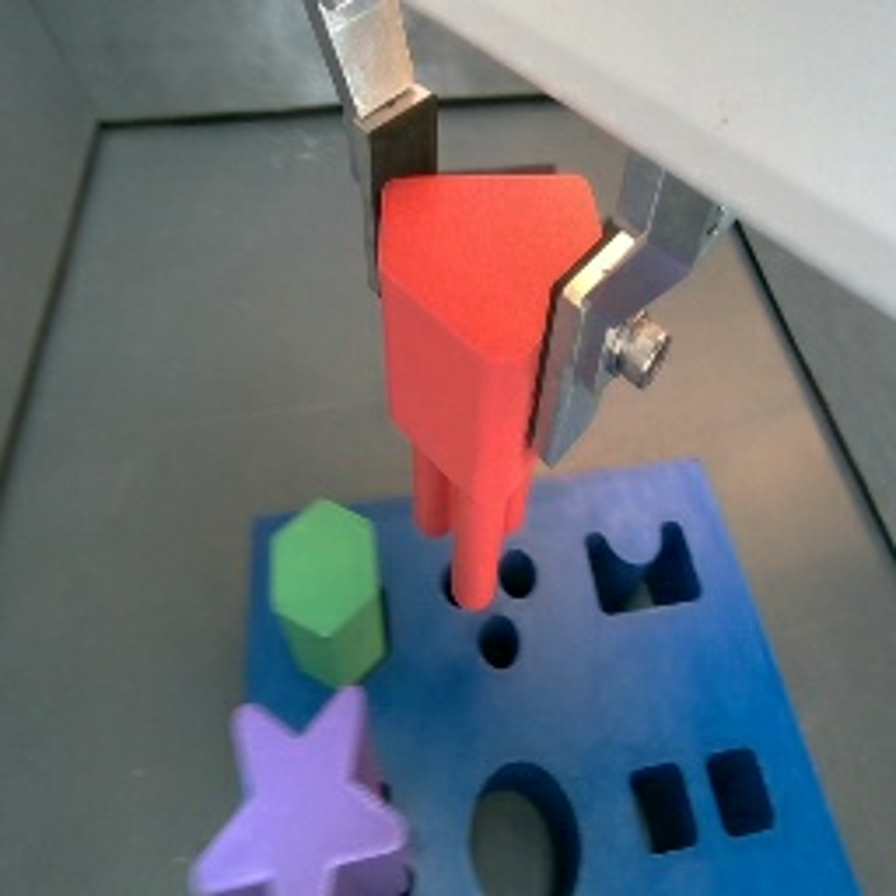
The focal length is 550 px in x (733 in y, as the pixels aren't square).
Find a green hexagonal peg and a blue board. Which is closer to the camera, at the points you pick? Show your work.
Green hexagonal peg: at (323, 572), depth ≈ 19.6 cm
Blue board: at (631, 687), depth ≈ 23.3 cm
Compare the depths: 19.6 < 23.3
Closer: green hexagonal peg
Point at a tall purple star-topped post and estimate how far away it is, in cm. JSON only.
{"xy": [313, 820], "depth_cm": 11.7}
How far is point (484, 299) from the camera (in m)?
0.127
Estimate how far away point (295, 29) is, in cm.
47.4
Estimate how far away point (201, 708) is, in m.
0.270
